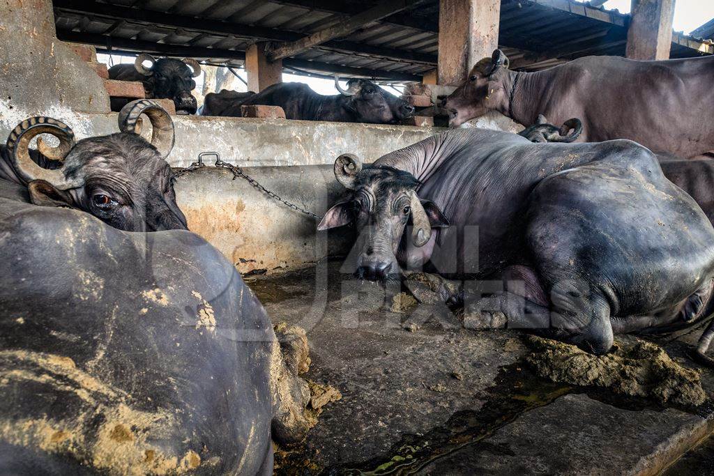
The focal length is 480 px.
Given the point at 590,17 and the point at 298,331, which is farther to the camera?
the point at 590,17

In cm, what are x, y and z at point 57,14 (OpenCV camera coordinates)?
(-483, -360, 777)

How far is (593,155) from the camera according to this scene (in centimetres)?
321

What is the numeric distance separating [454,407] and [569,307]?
110 centimetres

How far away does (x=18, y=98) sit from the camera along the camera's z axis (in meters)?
3.10

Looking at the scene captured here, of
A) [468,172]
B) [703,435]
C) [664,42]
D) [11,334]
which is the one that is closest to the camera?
[11,334]

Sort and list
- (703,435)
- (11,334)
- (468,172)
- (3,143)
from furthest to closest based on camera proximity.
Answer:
1. (468,172)
2. (3,143)
3. (703,435)
4. (11,334)

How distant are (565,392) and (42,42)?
3809 mm

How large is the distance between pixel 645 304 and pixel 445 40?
15.5 feet

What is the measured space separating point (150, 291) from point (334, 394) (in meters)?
1.09

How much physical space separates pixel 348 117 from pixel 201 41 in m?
5.10

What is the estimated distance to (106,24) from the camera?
28.7 ft

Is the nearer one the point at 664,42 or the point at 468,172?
the point at 468,172

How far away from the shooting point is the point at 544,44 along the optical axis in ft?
35.8

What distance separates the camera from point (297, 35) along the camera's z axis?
9797 mm

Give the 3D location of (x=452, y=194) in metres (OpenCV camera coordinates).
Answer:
(0.80, -0.36, 3.99)

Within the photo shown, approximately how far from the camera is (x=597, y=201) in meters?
2.73

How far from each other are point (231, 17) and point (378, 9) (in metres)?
2.75

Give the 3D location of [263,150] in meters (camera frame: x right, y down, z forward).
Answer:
(-0.82, -0.77, 4.24)

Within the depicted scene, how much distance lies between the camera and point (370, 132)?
16.2ft

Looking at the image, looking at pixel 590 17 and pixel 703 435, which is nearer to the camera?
pixel 703 435

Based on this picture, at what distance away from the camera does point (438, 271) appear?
3873mm

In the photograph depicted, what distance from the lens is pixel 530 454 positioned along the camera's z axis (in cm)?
170
